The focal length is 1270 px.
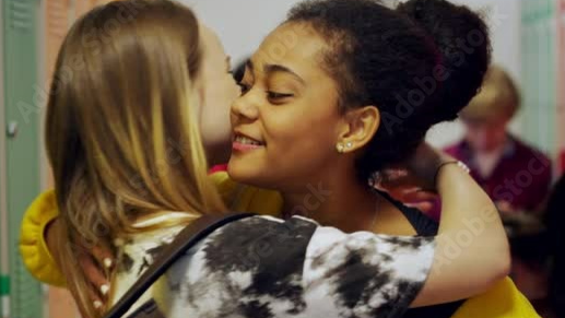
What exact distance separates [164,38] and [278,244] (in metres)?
0.35

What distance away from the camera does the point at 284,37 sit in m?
1.81

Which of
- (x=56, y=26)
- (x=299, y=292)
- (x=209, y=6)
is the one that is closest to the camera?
(x=299, y=292)

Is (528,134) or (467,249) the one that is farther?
(528,134)

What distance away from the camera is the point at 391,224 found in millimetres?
1856

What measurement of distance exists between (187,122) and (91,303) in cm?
30

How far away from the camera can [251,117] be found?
1745mm

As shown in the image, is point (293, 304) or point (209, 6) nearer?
point (293, 304)

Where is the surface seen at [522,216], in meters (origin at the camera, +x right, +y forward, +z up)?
(0.61, 3.23, -0.15)

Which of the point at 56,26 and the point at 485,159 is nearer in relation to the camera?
the point at 56,26

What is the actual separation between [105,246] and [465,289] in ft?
1.53

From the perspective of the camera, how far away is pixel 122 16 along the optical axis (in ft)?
5.65

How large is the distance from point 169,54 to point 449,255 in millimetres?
452

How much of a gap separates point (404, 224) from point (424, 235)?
0.04m

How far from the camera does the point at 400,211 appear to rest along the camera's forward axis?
6.18 feet

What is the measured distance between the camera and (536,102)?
21.6 feet

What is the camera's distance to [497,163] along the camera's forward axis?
522 cm

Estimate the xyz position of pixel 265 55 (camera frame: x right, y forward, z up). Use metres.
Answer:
(-0.02, 1.79, 0.15)

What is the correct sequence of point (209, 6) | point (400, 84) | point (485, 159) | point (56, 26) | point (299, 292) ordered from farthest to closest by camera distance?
point (209, 6)
point (485, 159)
point (56, 26)
point (400, 84)
point (299, 292)

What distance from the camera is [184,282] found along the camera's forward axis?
1.52 meters

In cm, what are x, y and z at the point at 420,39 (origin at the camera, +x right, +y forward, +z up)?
(20, 181, 17)

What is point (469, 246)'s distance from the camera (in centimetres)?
161

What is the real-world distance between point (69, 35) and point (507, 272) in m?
0.66
